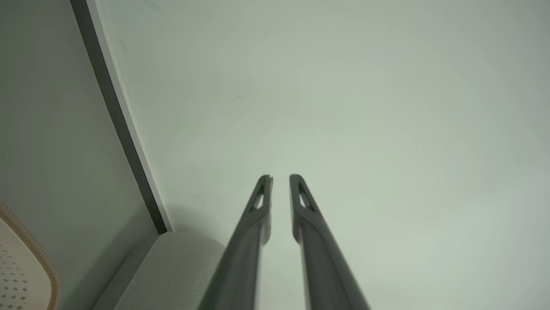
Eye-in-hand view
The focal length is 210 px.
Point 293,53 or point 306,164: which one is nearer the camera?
point 293,53
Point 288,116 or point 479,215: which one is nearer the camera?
point 288,116
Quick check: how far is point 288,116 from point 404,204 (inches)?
~19.5 in
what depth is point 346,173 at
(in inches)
~25.3 in
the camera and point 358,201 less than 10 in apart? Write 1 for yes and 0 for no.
0
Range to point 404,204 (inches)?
~27.3 in
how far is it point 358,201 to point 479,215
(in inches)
~17.3 in
